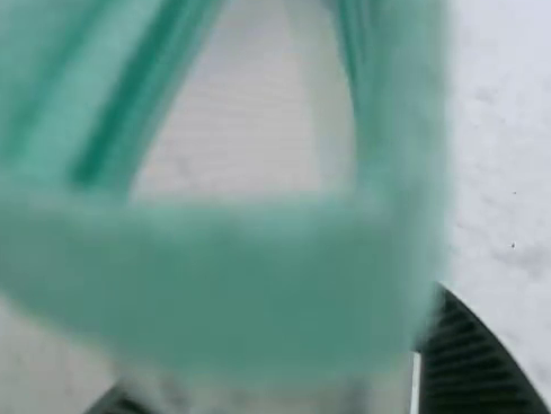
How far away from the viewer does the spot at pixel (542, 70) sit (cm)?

33.5 centimetres

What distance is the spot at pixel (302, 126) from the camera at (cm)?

27.2 centimetres

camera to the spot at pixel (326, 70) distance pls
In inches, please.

12.0 inches

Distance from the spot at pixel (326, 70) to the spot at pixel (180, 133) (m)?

0.096 metres

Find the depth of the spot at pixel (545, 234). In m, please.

0.262 metres

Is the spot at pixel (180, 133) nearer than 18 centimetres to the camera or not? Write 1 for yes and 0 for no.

0

